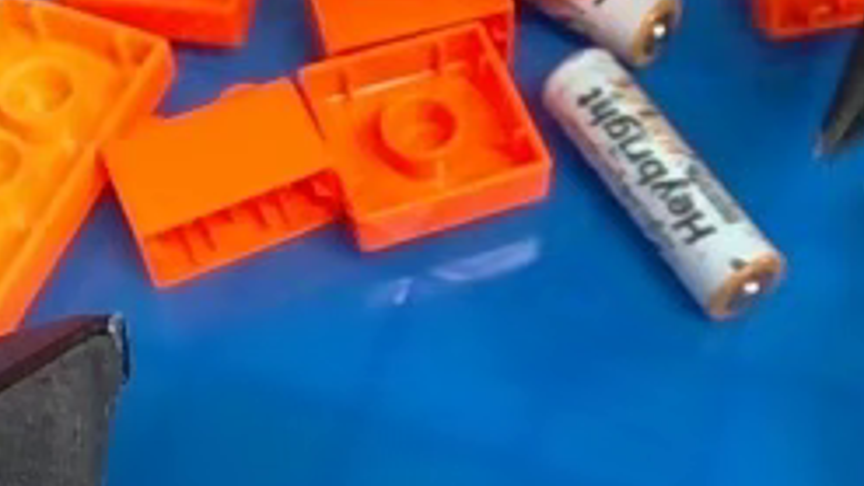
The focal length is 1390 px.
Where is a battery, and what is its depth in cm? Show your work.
Pixel: (676, 201)
Edge pixels: (566, 64), (756, 298)
Apparent size = √((756 - 566)² + (298 - 64)²) = 301 px
Real size ≈ 4.7 cm
Distance from the camera = focal length · real size / apparent size = 1390 · 4.7 / 301 = 21.7 cm
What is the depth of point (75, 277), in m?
0.209
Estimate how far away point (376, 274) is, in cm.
21.1
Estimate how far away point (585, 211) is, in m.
0.219
